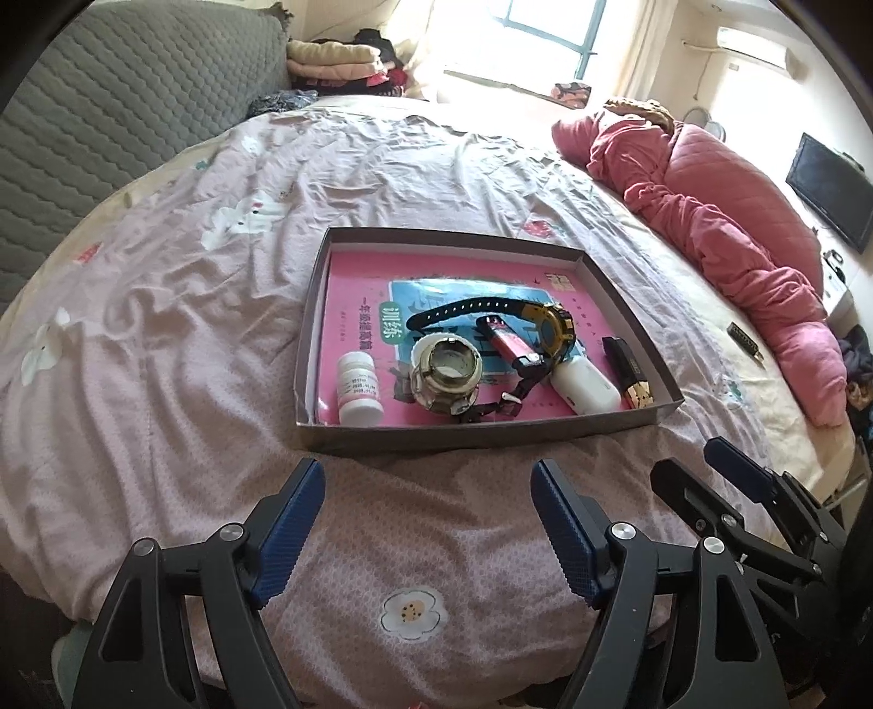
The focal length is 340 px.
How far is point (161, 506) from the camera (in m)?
0.148
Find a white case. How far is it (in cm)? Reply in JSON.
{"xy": [584, 384], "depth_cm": 23.7}
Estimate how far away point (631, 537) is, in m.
0.067
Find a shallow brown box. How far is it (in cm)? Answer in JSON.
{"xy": [475, 434], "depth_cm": 19.7}
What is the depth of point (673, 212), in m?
0.604
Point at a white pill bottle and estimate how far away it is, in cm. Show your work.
Position in the image: (357, 389)
Edges: (337, 391), (378, 388)
Apparent size = sqrt((378 - 337)^2 + (391 - 388)^2) = 41 px
True size ≈ 2.6 cm
Distance = focal length * true size / apparent size = 340 * 2.6 / 41 = 21.6 cm
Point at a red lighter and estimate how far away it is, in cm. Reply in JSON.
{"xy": [511, 345], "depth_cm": 24.4}
